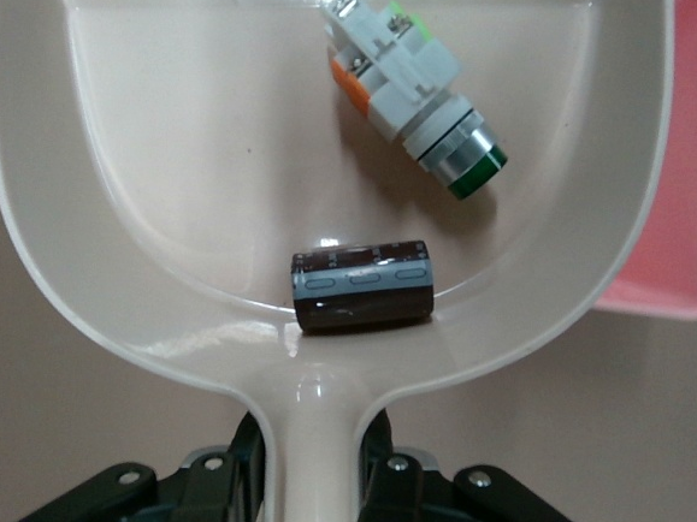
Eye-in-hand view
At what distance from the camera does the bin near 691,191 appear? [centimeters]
It's 30.4 centimeters away.
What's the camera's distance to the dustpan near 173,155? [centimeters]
Looks like 19.6 centimeters.
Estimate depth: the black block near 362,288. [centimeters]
Depth: 17.9 centimeters.
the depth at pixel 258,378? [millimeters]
Roughly 154 millimeters from the viewpoint.
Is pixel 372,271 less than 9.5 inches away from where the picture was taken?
Yes
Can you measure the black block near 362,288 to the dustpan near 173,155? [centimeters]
Somewhere around 9.8 centimeters.
